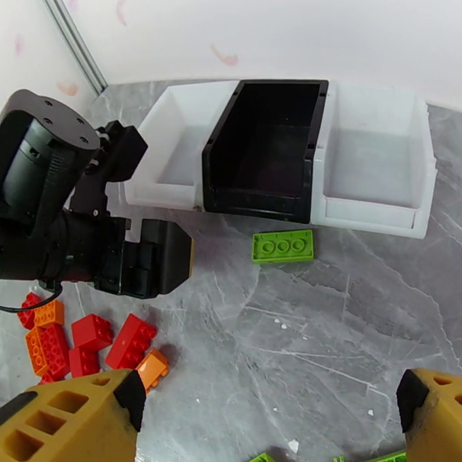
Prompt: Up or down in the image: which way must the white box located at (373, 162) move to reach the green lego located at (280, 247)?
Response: down

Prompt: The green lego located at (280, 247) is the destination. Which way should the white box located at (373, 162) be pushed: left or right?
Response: left

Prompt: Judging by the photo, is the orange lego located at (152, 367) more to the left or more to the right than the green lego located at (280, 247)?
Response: left

